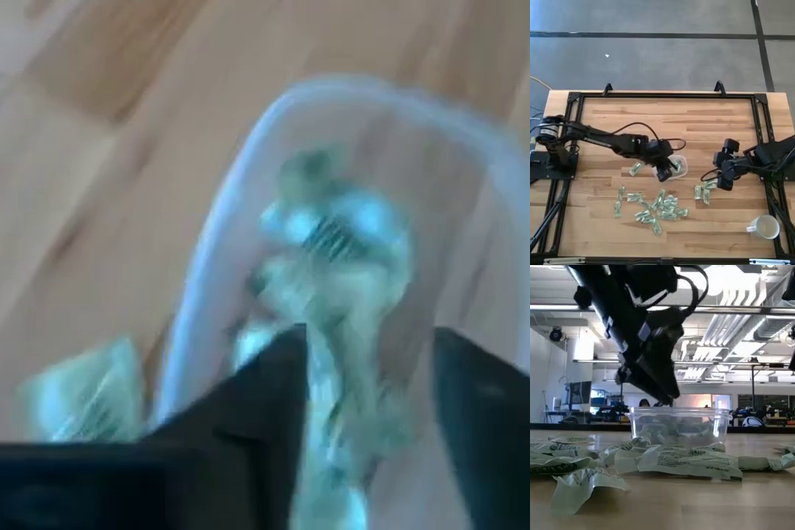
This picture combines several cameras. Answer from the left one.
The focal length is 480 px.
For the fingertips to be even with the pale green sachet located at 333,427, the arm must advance 33 millimetres.
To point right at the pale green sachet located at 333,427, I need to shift 10 millimetres left and 47 millimetres down.
